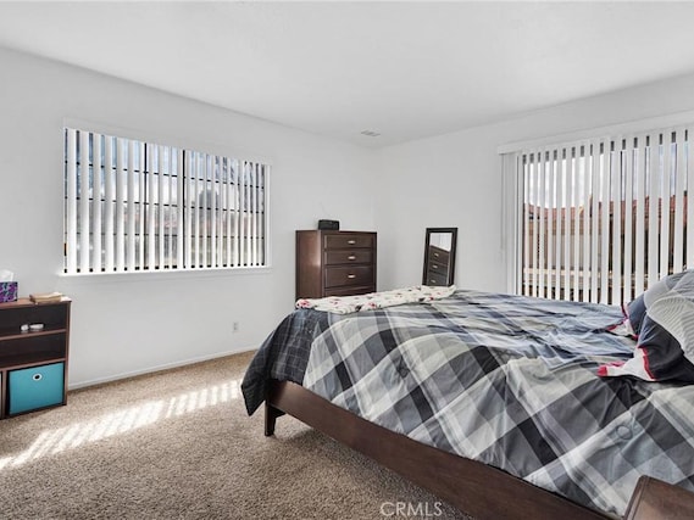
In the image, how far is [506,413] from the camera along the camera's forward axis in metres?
1.35

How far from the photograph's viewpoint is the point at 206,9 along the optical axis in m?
2.26

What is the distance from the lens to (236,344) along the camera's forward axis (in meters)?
4.14

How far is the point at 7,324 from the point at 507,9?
3.78 m

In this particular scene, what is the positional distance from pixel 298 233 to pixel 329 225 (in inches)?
15.1

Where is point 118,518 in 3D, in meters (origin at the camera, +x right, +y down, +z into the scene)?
(-0.93, 1.05, 1.63)

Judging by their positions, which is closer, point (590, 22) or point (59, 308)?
point (590, 22)

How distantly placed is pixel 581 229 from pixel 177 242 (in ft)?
12.3

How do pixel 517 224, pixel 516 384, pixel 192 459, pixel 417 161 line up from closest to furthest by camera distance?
pixel 516 384 → pixel 192 459 → pixel 517 224 → pixel 417 161

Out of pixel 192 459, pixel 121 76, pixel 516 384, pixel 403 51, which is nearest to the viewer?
pixel 516 384

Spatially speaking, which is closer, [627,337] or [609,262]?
[627,337]

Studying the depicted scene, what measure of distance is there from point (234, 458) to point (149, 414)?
90 cm

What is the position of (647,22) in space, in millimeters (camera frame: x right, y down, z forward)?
(1770, -1403, 2338)

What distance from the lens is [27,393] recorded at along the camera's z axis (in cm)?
266

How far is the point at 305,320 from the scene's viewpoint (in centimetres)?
219

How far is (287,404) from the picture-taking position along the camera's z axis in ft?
7.25

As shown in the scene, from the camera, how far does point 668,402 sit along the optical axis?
1.08 m

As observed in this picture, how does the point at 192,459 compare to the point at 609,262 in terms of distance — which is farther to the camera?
the point at 609,262

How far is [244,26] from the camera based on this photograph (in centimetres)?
243

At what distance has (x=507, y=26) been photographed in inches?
94.2

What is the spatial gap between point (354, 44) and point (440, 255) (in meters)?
2.73

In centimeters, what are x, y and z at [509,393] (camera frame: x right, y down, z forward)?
(55, 46, 136)

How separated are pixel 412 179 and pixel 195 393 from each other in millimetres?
3507
